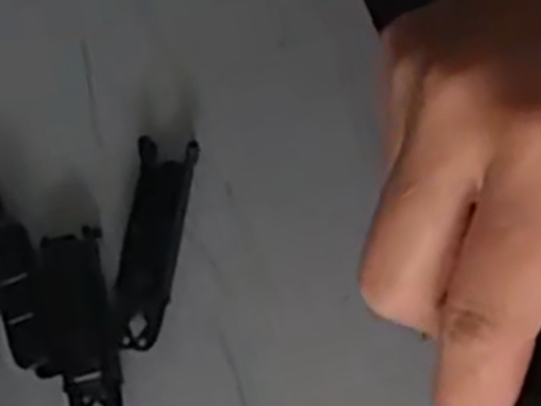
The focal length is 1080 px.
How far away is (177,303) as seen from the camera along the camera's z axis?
324 millimetres

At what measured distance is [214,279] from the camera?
32.5 cm

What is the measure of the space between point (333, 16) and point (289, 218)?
0.070 meters

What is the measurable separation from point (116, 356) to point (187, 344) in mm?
21

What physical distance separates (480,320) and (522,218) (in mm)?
22

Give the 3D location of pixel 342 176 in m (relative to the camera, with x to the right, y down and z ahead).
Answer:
(0.022, -0.008, 0.324)

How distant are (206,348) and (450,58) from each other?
134 millimetres

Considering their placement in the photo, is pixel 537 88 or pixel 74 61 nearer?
pixel 537 88

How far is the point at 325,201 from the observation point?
0.323 meters

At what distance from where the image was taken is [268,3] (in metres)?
0.362

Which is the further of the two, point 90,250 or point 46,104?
point 46,104

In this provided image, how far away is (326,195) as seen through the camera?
0.324 metres

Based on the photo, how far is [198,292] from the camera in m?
0.324

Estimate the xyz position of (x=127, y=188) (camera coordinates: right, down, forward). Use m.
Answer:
(-0.045, -0.005, 0.346)

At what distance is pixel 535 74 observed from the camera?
0.687ft

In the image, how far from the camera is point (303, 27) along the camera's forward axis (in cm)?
35.1

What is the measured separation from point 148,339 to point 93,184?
0.058m

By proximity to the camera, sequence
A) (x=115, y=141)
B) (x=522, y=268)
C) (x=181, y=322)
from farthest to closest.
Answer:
1. (x=115, y=141)
2. (x=181, y=322)
3. (x=522, y=268)

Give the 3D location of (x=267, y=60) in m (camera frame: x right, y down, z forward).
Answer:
(-0.001, -0.047, 0.354)

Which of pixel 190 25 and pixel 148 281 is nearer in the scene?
pixel 148 281

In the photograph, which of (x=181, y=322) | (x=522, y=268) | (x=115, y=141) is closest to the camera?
(x=522, y=268)

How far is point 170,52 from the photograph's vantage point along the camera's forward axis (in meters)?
0.372

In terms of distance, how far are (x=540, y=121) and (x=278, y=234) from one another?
136mm
